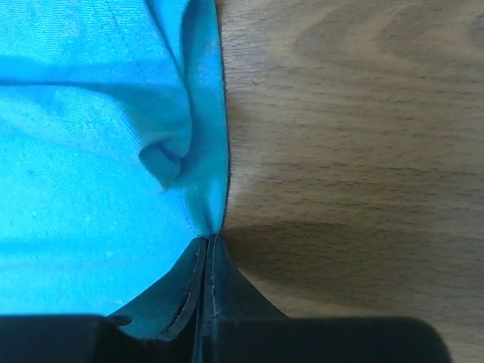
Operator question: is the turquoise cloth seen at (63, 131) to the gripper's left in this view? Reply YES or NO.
YES
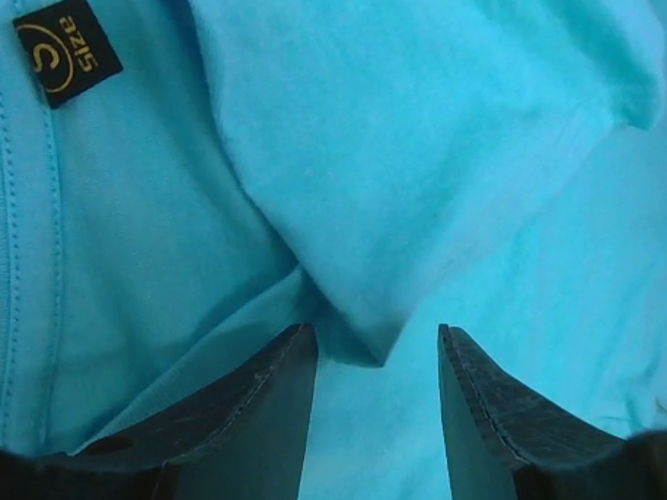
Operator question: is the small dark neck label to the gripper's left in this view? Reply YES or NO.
YES
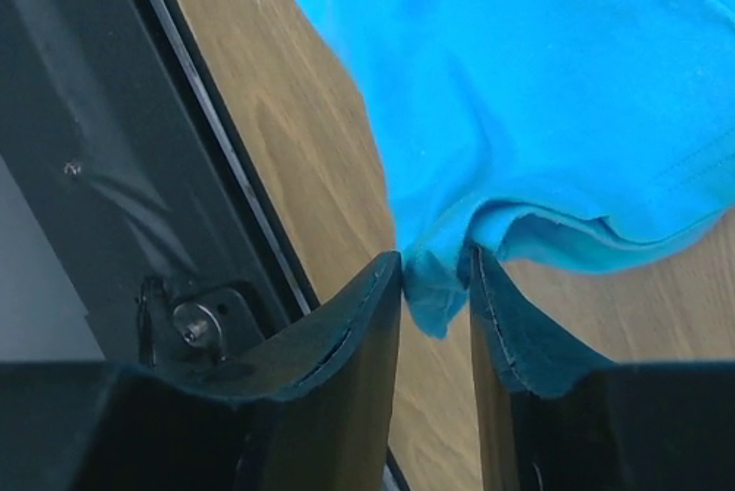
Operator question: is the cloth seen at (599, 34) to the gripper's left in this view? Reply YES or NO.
NO
